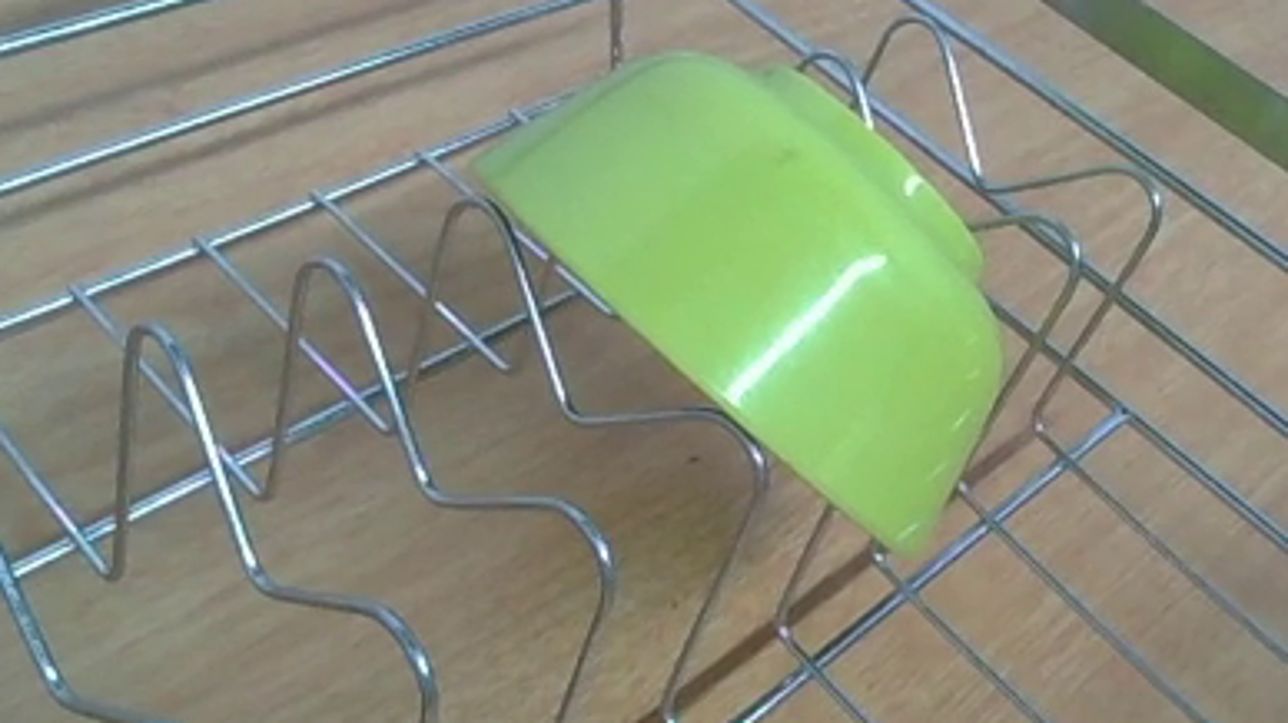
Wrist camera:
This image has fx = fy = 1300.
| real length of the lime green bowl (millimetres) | 95 |
